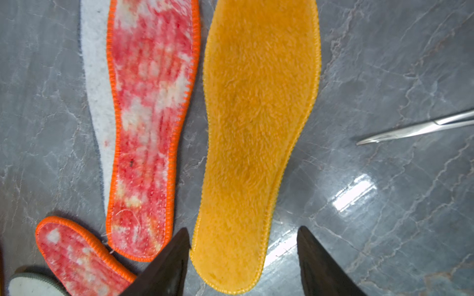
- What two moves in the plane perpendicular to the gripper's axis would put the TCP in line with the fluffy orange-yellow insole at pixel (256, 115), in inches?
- Right: 0.4in, up: 2.1in.
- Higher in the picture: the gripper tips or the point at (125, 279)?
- The gripper tips.
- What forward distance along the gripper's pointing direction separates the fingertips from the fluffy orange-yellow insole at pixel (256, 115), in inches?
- 1.9in.
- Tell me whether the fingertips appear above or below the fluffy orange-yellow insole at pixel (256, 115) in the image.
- Below.
